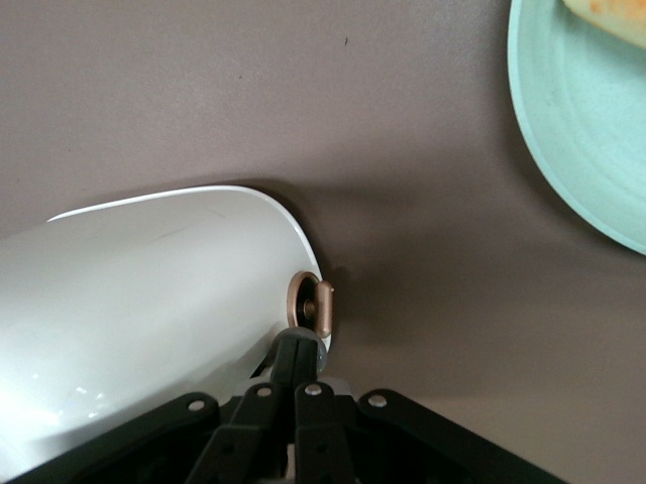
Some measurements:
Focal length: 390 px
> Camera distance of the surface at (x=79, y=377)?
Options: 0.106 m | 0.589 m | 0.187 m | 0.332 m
0.106 m
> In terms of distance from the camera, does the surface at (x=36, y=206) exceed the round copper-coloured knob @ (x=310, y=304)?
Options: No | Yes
Yes
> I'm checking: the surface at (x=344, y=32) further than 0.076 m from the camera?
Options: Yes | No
Yes
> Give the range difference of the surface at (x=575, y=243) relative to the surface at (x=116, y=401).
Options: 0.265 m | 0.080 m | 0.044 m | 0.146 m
0.080 m
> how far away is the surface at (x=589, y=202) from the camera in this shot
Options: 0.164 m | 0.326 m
0.164 m
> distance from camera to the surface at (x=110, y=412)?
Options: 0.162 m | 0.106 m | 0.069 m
0.106 m
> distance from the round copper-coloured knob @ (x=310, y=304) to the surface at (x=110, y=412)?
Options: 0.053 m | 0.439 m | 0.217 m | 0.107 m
0.107 m
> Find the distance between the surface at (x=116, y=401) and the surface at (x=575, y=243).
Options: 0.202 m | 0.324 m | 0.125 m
0.202 m
